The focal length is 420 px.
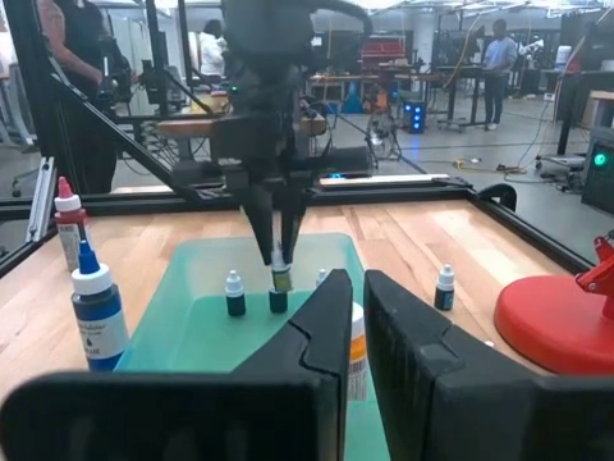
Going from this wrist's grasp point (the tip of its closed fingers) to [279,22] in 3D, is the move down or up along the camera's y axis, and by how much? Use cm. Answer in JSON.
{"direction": "up", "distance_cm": 16.8}

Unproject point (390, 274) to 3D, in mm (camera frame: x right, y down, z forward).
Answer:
(105, 55, 514)

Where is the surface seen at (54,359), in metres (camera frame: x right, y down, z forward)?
(-0.228, 0.116, 0.377)

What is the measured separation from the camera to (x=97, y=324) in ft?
0.941

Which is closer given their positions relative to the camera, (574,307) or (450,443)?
(450,443)

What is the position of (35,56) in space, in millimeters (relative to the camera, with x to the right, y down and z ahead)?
(-421, -269, 646)

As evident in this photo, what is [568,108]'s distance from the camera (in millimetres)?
4036

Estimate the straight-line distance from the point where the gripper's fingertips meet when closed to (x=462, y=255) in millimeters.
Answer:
494

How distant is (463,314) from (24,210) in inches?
29.52

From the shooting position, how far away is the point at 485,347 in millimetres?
68

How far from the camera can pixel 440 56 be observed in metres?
4.215

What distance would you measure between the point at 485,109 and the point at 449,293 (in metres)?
4.433

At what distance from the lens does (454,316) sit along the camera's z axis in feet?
1.398

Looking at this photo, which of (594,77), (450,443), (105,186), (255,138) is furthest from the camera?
(594,77)

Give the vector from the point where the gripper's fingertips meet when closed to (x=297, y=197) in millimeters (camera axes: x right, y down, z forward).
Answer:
(-21, -48, 259)

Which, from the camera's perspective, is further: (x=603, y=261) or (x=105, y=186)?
(x=105, y=186)

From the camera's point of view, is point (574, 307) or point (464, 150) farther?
point (464, 150)

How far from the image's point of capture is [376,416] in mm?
304

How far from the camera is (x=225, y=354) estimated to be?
0.378 meters

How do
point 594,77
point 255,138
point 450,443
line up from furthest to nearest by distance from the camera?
1. point 594,77
2. point 255,138
3. point 450,443

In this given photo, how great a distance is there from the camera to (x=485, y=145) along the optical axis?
4.246 meters

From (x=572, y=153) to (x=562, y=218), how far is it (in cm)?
144.8

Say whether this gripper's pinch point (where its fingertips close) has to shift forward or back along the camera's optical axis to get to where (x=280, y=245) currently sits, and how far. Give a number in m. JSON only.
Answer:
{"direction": "forward", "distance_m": 0.277}

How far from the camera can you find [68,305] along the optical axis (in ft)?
1.521

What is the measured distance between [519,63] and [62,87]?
15.216 feet

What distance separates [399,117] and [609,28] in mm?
1955

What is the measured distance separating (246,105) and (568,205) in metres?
3.802
